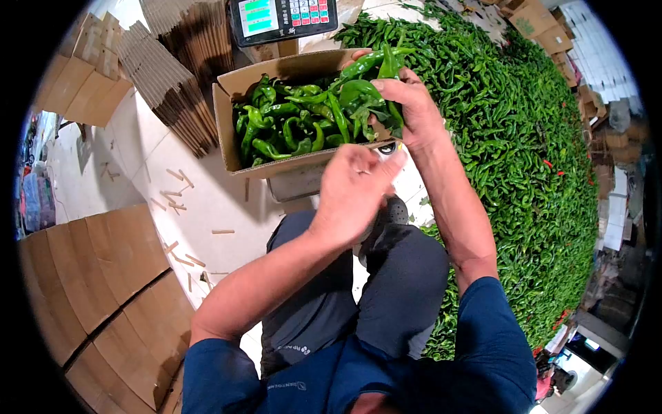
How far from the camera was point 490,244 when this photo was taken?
10.66 inches

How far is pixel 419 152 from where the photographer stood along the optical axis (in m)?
0.267

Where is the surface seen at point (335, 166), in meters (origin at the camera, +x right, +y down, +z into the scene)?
(-0.002, -0.047, 0.230)

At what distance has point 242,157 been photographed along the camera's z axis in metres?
0.364

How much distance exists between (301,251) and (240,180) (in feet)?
1.789

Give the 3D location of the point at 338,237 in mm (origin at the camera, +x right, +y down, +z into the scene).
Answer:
(1, 29, 210)

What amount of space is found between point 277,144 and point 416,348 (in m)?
0.475

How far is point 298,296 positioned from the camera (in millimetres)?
302

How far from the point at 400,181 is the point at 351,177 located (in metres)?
0.572

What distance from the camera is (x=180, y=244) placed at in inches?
25.46

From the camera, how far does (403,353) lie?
314mm

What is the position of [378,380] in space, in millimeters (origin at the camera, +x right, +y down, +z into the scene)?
(48, 198, 183)

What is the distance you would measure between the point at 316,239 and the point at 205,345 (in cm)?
21.6

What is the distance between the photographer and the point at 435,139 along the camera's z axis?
24.5 centimetres

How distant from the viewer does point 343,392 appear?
0.560 feet

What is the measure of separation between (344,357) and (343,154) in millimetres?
277

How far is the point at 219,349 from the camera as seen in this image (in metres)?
0.202
